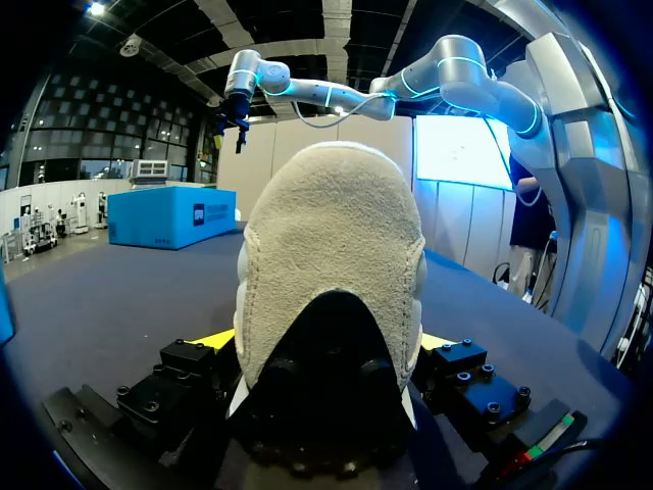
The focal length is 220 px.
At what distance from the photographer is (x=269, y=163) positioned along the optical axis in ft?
7.80

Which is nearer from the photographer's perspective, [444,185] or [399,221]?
[399,221]

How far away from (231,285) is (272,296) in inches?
9.11

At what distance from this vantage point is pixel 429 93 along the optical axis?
45.3cm

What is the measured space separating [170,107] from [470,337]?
7.22m

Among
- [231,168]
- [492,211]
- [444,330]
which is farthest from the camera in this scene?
[231,168]

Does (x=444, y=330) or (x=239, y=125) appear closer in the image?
(x=444, y=330)

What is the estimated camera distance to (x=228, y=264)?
1.104ft

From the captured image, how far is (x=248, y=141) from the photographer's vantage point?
2369 mm

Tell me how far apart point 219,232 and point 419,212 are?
1981 mm

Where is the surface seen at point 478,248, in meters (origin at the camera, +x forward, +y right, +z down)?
(2.083, 1.809, -0.017)

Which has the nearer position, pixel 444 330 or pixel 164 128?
pixel 444 330

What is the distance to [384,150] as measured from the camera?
200.6 cm

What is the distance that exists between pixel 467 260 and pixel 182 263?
2665mm

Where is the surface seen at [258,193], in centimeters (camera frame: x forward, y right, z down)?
(248.2, -80.4, -68.9)

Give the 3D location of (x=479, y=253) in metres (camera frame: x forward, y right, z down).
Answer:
(2.092, 1.835, 0.043)

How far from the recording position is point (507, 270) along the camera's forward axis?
185.5 cm

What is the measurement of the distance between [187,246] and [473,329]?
0.56 metres

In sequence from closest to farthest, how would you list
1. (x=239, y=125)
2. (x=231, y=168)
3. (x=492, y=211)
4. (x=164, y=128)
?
(x=239, y=125)
(x=492, y=211)
(x=231, y=168)
(x=164, y=128)

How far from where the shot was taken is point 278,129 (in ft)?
7.44

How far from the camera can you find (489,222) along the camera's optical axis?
6.469 ft

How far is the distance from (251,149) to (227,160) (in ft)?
1.27

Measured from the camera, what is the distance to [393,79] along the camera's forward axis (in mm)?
502
